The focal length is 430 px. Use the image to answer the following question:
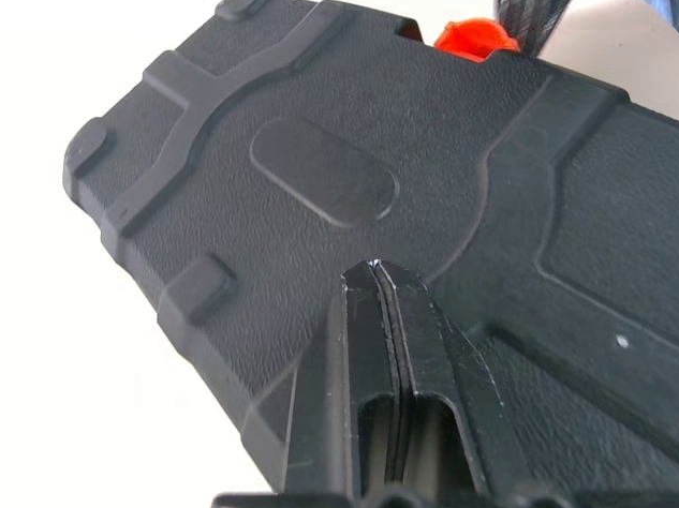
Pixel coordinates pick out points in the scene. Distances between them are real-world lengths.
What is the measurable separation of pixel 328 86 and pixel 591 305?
0.12 meters

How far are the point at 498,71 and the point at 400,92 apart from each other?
0.101 ft

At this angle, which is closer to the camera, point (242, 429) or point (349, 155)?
point (242, 429)

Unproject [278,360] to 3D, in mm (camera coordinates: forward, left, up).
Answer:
(108, 15, -27)

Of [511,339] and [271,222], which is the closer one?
[511,339]

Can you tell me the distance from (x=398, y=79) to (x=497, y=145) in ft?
0.15

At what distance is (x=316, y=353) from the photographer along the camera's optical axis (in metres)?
0.07

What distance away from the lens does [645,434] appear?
7.9cm

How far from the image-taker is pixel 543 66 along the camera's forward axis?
128 millimetres

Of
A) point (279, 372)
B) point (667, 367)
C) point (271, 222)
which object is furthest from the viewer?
point (271, 222)

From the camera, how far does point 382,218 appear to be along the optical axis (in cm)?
11.8

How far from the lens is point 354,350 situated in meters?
0.06

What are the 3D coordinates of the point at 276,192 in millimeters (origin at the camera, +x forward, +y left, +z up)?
(135, 20, 20)

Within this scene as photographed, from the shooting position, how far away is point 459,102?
0.13 m

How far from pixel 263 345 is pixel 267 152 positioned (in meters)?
0.07

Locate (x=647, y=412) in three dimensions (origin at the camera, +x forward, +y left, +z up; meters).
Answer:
(0.081, -0.059, -0.031)

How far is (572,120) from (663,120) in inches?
0.93

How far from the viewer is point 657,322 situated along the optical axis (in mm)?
89

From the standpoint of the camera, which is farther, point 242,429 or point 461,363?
point 242,429

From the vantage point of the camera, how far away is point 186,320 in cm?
12.4

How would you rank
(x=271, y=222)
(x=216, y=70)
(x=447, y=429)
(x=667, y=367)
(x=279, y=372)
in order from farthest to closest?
(x=216, y=70) > (x=271, y=222) > (x=279, y=372) > (x=667, y=367) > (x=447, y=429)

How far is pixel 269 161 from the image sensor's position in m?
0.14
